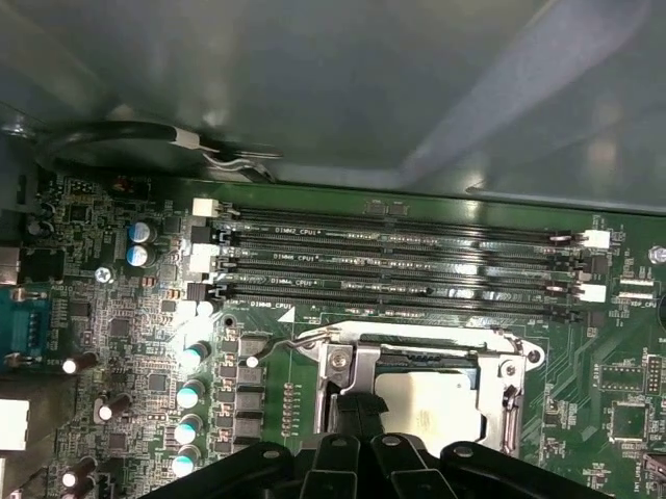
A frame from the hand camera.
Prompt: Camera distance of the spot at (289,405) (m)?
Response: Roughly 0.166 meters from the viewpoint.

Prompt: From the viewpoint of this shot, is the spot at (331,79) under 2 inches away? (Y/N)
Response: N

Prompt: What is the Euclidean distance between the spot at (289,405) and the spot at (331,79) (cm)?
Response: Around 12.9 centimeters.

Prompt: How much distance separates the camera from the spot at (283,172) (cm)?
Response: Approximately 16.1 centimeters.

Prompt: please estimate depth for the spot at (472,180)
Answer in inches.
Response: It's roughly 5.6 inches from the lens.

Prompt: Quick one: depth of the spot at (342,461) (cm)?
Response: It's 9.8 centimeters away.

